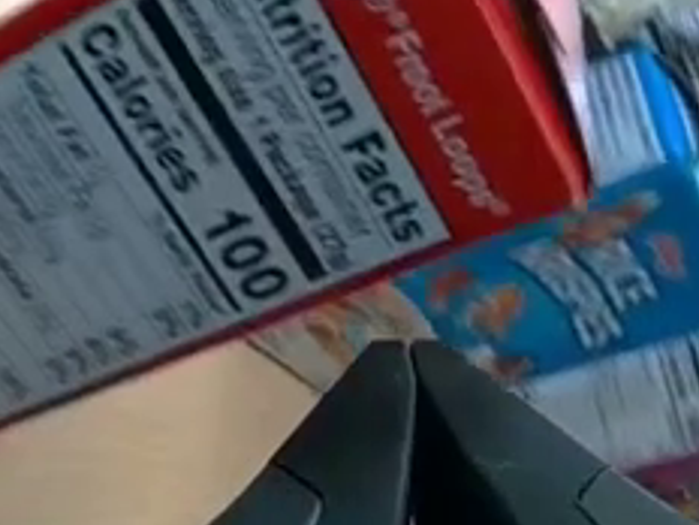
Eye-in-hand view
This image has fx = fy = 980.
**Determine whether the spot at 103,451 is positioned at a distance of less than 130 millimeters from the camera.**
no

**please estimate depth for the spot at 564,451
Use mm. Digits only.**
78

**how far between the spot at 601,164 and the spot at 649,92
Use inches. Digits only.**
1

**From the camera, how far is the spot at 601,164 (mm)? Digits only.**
227

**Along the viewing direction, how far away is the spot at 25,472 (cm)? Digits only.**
18

